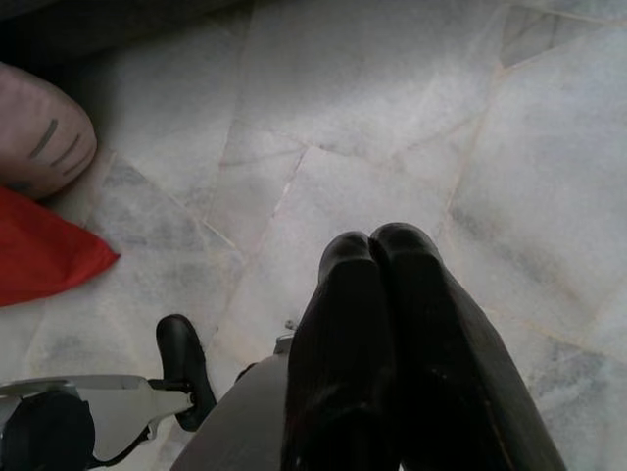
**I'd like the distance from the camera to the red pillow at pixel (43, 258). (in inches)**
Approximately 24.2 in.

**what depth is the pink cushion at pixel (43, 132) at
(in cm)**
Approximately 59.1 cm.

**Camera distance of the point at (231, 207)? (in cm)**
Approximately 67.6 cm.

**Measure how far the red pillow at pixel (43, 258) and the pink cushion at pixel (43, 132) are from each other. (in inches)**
Approximately 7.5 in.

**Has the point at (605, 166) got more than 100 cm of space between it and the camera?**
No.

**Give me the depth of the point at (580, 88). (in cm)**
Approximately 58.0 cm.

